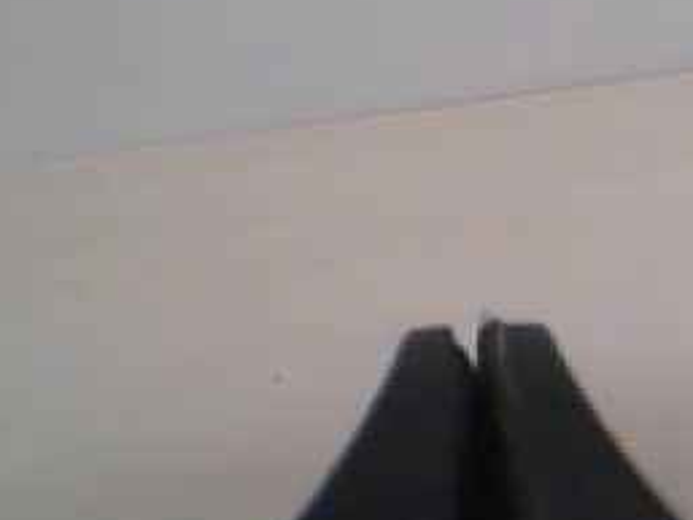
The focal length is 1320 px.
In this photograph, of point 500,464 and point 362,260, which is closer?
point 500,464

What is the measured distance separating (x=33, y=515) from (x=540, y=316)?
0.653 feet

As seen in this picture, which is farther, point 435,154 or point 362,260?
point 435,154

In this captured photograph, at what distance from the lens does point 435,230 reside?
1.980 ft

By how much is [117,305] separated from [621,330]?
221 millimetres

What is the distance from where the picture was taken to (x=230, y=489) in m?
0.478

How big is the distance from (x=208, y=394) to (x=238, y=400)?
0.042ft

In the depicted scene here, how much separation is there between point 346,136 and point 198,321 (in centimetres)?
17.1

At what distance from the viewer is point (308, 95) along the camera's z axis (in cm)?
70.8

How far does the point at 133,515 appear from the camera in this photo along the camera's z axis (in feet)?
1.561

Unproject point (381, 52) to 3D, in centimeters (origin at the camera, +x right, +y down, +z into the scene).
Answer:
(1.8, -10.9, 69.2)

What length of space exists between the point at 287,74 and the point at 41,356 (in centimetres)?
20.9

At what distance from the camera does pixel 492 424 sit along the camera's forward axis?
9.9cm

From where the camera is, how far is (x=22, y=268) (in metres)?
0.642

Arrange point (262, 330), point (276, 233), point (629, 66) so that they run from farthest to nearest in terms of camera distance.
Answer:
1. point (629, 66)
2. point (276, 233)
3. point (262, 330)

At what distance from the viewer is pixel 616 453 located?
0.311 feet

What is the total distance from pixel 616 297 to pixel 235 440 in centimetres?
15.9

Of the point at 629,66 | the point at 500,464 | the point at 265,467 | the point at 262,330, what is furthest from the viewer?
the point at 629,66

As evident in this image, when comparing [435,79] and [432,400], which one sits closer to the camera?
[432,400]

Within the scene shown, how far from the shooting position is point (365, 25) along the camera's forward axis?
0.683 metres

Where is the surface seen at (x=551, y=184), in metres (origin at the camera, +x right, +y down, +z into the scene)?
(0.096, -0.035, 0.622)

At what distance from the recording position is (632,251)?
1.837 feet

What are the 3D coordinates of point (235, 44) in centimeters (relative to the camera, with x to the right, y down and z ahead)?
(-5.8, -11.2, 69.1)
